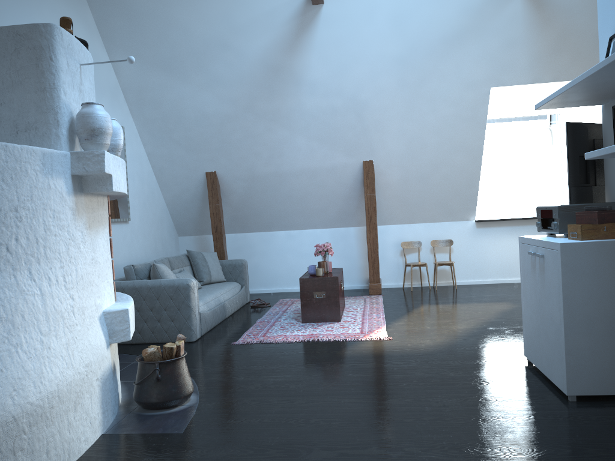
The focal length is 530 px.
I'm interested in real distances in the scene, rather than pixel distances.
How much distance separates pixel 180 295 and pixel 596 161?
373cm

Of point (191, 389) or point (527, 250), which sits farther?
point (527, 250)

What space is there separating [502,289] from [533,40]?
3216 mm

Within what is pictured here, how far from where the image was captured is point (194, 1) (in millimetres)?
5949

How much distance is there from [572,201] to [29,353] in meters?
3.56

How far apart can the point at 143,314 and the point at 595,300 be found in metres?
3.91

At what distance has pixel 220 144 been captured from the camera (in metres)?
7.22

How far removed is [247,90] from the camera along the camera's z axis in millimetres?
6655

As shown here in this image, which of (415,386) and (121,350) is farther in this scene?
(121,350)

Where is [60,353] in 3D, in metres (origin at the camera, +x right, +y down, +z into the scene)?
(-1.23, 0.61, 2.65)

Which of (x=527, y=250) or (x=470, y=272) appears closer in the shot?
(x=527, y=250)

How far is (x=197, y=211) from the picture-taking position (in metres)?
8.07

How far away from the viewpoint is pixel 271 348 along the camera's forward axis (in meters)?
4.74

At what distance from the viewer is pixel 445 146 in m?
7.06

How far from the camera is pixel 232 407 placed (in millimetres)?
3295

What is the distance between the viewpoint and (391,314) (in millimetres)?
5997

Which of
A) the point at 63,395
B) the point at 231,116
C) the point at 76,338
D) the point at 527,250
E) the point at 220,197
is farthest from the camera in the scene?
the point at 220,197

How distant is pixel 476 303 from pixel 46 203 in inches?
198

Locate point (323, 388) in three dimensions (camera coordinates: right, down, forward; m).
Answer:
(0.11, 1.06, 3.57)

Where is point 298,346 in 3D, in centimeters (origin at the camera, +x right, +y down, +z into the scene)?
(-8, 104, 475)

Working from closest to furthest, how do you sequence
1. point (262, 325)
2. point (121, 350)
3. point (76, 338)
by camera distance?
point (76, 338), point (121, 350), point (262, 325)

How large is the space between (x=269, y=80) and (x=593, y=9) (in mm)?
3699

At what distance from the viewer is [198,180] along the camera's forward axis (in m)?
7.66
